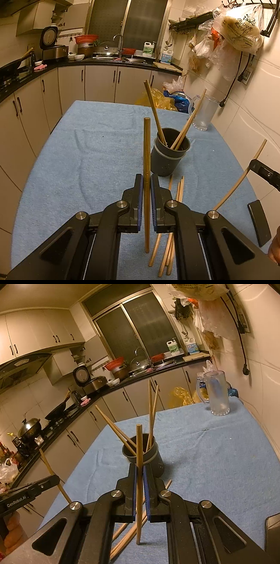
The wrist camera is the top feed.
The 3D distance between point <46, 166> and the blue table cloth at <96, 155> comes to 15.0cm.
Out of the dark grey utensil cup at <169, 158> and the blue table cloth at <96, 155>, the one further from the camera is the blue table cloth.
Of point <64, 195> and point <46, 166>, the camera is farther from point <46, 166>.
The depth of point <253, 199> is 29.4cm.
Point <104, 34> and point <61, 147> differ in depth, and the closer of them is point <61, 147>.
Point <79, 77> has a depth from the camera of 126.4cm.
